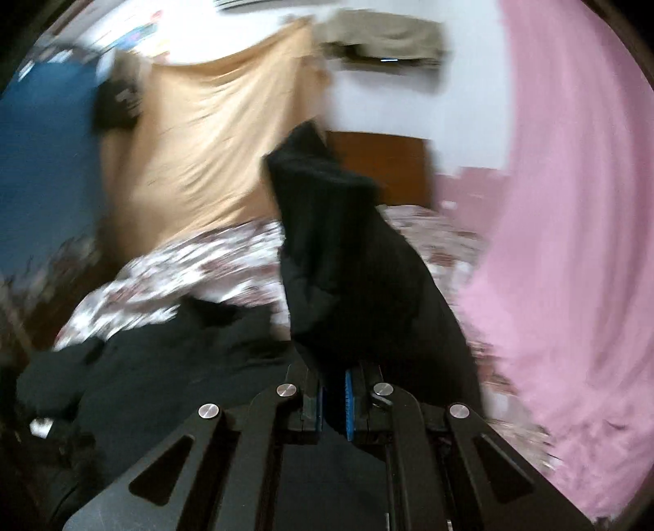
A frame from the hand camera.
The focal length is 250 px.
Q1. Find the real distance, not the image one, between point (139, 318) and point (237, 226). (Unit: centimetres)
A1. 66 cm

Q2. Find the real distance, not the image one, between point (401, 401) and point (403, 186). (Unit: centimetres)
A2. 155 cm

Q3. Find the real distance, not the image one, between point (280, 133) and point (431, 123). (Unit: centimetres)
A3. 96 cm

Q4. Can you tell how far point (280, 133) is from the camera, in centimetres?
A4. 113 cm

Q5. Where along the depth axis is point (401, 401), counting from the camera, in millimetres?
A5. 69 mm

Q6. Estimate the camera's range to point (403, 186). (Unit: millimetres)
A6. 1427 mm

